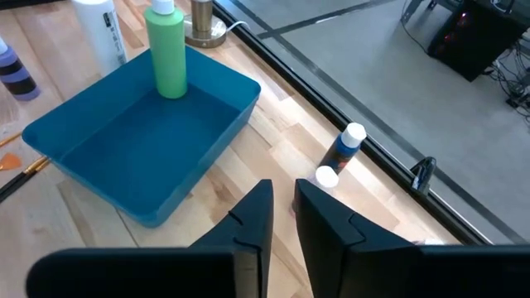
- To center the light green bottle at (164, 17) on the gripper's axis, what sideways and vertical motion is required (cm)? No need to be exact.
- Just 14 centimetres left and 9 centimetres up.
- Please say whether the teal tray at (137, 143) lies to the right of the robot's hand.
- Nope.
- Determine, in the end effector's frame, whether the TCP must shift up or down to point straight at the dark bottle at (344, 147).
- Shift down.
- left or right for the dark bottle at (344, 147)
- Right.
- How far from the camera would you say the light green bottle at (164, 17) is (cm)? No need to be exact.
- Maybe 35 centimetres.
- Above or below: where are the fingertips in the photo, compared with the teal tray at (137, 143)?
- In the photo, the fingertips are below the teal tray at (137, 143).
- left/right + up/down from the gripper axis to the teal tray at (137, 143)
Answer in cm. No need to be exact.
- Move 20 centimetres left and 8 centimetres down.
